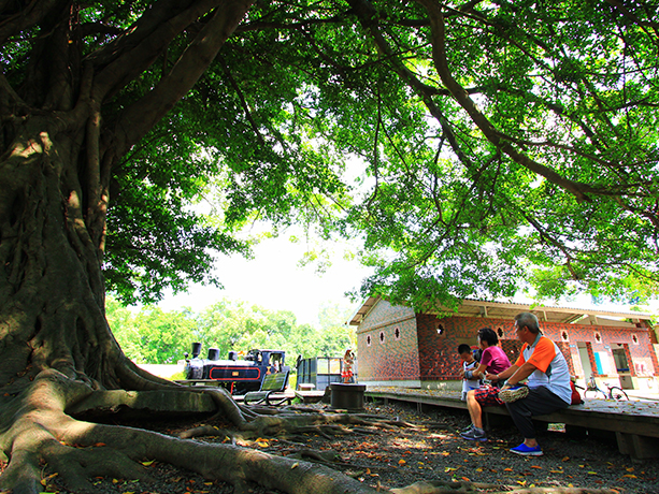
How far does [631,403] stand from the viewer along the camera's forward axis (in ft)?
19.7

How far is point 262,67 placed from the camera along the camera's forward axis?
8.41m

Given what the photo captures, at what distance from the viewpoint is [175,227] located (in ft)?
36.5

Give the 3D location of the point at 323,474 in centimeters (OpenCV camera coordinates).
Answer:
(-4, 140, 225)

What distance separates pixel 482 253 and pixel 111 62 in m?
11.3

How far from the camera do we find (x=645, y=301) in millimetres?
15748

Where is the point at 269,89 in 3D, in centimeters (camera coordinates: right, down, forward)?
(-149, -391, 902)

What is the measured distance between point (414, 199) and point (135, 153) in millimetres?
7950

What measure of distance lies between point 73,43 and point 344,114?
606 cm

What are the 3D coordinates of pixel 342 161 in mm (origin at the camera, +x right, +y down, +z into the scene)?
(459, -3028, 12911)

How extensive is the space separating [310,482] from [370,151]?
10.7m

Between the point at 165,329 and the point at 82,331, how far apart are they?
175 feet

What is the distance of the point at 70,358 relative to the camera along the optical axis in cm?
382

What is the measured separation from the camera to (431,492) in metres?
2.42

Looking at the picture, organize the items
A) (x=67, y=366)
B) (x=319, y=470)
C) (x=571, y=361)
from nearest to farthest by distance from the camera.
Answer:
1. (x=319, y=470)
2. (x=67, y=366)
3. (x=571, y=361)

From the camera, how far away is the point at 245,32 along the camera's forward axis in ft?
28.6

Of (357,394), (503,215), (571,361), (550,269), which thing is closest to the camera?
(357,394)

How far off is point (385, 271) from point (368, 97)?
5912 mm

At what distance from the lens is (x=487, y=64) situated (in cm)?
742

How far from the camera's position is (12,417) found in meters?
2.77

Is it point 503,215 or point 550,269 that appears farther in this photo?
point 550,269

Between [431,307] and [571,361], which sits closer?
[431,307]

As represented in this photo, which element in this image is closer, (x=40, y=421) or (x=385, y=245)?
(x=40, y=421)
